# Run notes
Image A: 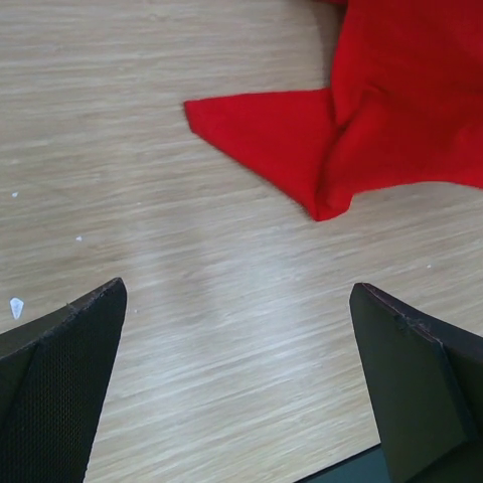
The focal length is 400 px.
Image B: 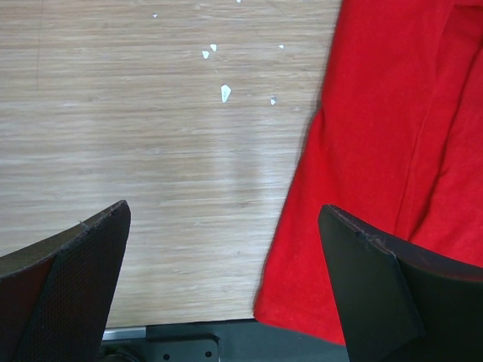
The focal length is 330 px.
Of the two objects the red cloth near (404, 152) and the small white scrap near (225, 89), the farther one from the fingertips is the red cloth.
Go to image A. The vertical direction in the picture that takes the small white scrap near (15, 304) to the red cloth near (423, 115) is up.
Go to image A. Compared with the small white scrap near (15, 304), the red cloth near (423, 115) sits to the right in the photo.
